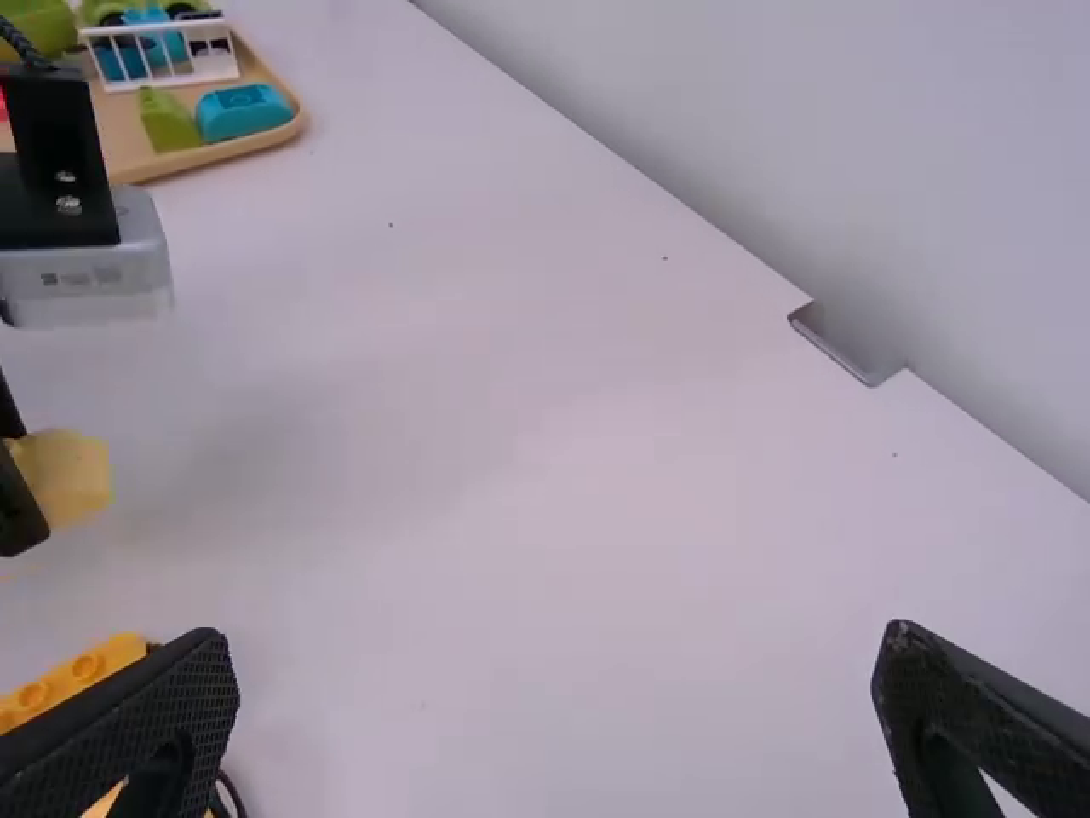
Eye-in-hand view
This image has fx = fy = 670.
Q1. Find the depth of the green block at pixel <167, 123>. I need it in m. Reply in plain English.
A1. Looking through the camera, the green block at pixel <167, 123> is about 0.444 meters away.

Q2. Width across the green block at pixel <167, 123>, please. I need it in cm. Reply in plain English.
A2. A grasp on the green block at pixel <167, 123> requires a jaw opening of about 2.8 centimeters.

